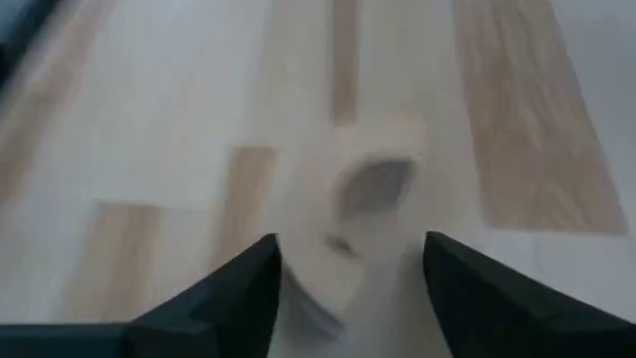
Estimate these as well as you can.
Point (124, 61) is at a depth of 15.1 centimeters.
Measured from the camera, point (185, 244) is 11.1 centimeters away.
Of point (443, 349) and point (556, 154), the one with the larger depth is point (556, 154).
